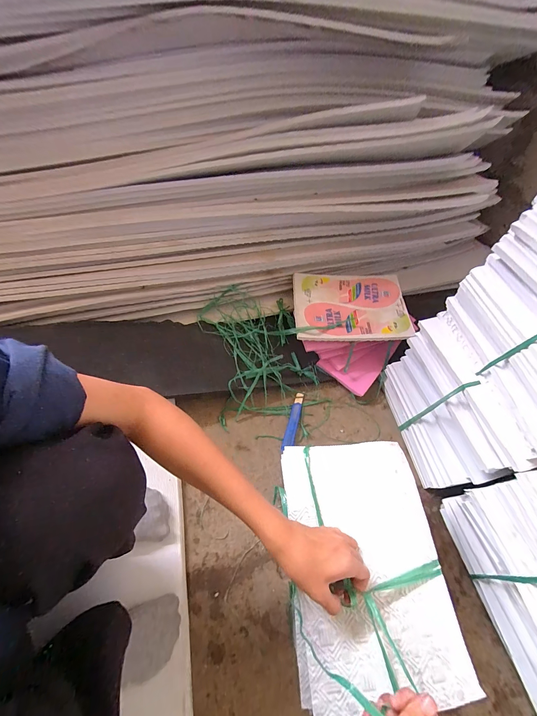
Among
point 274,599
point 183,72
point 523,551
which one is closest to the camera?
point 523,551

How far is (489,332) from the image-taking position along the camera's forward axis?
445mm

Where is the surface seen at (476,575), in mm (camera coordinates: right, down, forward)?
(361, 377, 489)

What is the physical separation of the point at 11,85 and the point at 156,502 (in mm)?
870

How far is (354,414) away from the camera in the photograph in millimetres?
671

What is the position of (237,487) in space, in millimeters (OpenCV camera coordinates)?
(-33, 137, 298)

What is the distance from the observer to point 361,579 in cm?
31.6

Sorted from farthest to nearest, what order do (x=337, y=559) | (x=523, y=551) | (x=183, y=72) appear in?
(x=183, y=72), (x=523, y=551), (x=337, y=559)

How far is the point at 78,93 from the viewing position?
58.4 centimetres

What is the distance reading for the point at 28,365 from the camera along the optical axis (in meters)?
0.21

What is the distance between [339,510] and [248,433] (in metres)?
0.29

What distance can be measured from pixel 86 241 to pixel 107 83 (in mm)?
320

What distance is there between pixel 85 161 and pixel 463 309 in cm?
83.8

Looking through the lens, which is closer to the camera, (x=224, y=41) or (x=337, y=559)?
(x=337, y=559)

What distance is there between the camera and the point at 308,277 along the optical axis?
2.379 feet

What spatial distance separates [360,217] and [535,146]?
0.61 m

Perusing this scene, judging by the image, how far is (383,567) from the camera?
34.5 cm

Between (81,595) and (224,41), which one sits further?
(224,41)

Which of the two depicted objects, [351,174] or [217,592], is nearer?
[217,592]

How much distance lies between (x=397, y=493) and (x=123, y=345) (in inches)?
23.07

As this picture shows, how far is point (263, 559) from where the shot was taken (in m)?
0.52

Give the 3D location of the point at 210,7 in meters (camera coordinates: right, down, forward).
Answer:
(-0.104, -0.629, 0.507)

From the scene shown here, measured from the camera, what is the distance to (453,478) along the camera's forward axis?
0.55m
